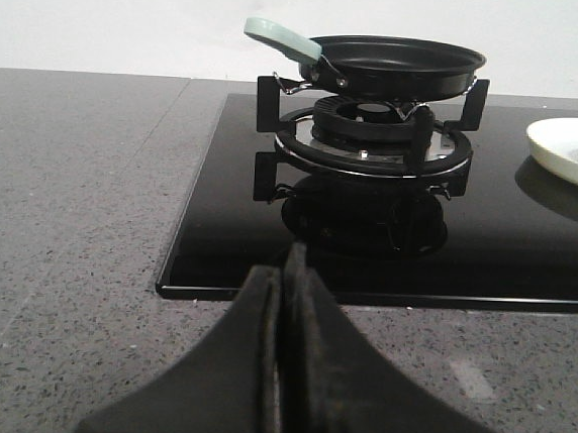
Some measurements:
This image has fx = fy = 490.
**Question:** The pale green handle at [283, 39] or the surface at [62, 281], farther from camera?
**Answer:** pale green handle at [283, 39]

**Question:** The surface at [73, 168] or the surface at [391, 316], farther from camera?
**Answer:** surface at [73, 168]

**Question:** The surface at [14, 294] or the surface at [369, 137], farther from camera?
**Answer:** surface at [369, 137]

